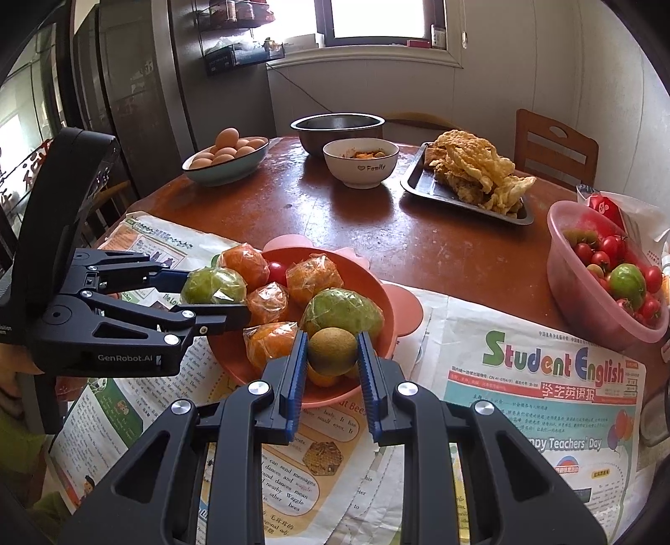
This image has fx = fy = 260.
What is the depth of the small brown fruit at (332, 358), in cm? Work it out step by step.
True size ≈ 2.4 cm
Edge pixels: (332, 327), (332, 377)
Apparent size = 377 - 327 = 50 px
Distance from the camera = focal length × true size / apparent size = 260 × 2.4 / 50 = 12.5 cm
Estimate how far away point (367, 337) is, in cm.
11.3
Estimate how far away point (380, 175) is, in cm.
33.9
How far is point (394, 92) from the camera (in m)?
0.908
